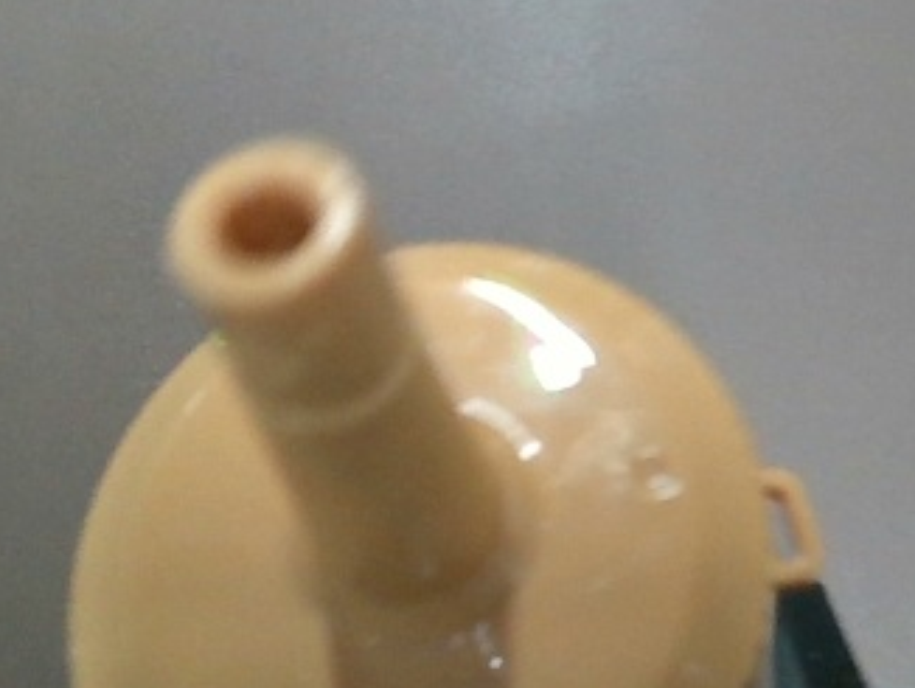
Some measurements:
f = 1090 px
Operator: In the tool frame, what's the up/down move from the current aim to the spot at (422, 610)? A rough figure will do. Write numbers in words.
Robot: up by thirty-four millimetres
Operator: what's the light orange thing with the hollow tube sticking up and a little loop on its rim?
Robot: an upside-down funnel
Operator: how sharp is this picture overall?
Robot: pretty blurry
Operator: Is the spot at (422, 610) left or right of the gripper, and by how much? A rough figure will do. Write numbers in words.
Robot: left by six millimetres
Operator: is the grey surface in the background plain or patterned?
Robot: plain
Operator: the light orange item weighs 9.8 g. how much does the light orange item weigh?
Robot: it weighs 9.8 g.
